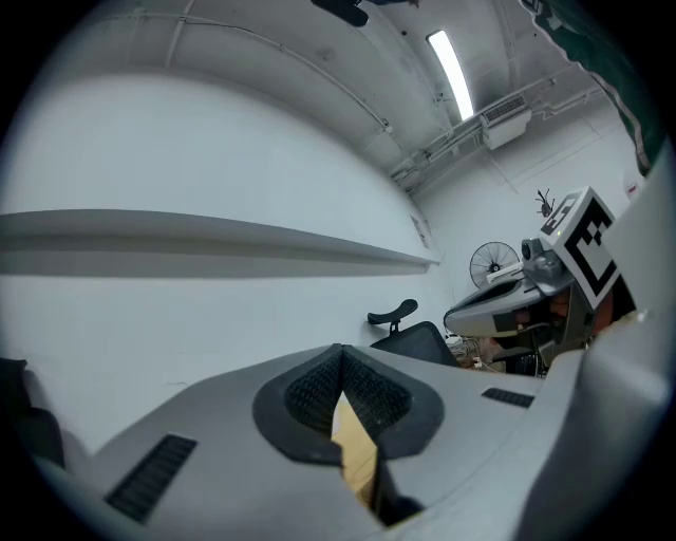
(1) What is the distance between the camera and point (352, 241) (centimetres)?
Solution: 85.5
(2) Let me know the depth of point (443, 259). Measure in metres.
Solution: 2.597
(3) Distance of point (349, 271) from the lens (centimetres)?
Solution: 98.8
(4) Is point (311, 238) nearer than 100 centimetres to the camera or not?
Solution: Yep
